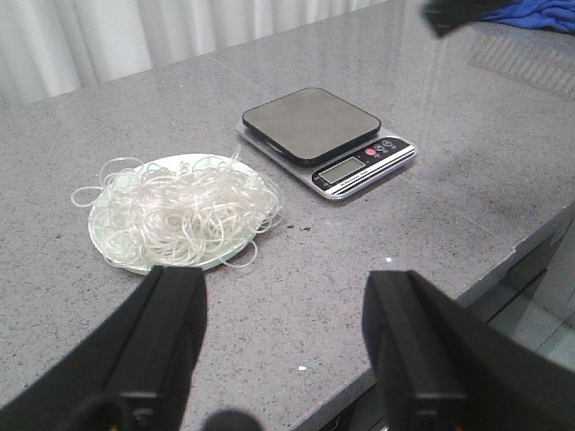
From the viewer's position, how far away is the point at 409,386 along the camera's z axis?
0.257ft

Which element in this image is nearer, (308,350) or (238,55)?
(308,350)

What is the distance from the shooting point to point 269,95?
0.699m

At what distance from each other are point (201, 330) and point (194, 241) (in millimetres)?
284

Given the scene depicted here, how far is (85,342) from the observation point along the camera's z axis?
0.080 m

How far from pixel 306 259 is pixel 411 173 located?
0.610 feet

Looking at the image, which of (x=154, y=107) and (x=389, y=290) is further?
(x=154, y=107)

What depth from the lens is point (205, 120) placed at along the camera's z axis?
2.104ft

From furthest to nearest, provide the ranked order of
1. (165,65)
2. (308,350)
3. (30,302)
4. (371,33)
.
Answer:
(371,33) → (165,65) → (30,302) → (308,350)

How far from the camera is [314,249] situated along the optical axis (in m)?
0.437

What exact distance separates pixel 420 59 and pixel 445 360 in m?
0.784

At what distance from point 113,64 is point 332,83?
377mm

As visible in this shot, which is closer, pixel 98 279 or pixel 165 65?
pixel 98 279

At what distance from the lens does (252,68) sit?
782 mm

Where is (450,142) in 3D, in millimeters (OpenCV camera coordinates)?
(212, -70, 579)

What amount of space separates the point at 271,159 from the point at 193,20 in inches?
15.47

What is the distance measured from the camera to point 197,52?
2.734 ft

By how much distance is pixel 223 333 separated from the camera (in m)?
0.366

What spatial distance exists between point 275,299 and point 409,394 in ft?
1.051

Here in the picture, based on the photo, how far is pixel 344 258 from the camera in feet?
1.398

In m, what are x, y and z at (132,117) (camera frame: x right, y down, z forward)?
(-0.231, -0.116, 0.655)

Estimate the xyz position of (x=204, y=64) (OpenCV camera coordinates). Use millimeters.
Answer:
(-152, -239, 803)

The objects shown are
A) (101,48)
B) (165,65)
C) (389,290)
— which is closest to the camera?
(389,290)
